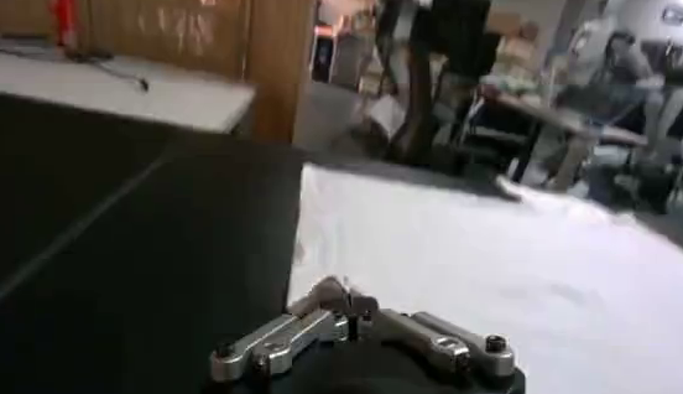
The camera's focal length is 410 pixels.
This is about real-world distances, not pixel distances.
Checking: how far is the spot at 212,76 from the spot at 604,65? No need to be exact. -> about 260 cm
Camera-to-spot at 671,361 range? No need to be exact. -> about 38 cm
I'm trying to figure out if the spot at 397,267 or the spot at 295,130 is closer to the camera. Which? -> the spot at 397,267
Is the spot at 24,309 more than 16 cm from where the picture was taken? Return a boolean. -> true
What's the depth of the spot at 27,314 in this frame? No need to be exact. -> about 29 cm
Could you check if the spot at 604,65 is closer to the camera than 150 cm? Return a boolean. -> false
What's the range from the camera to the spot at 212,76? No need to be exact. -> about 126 cm
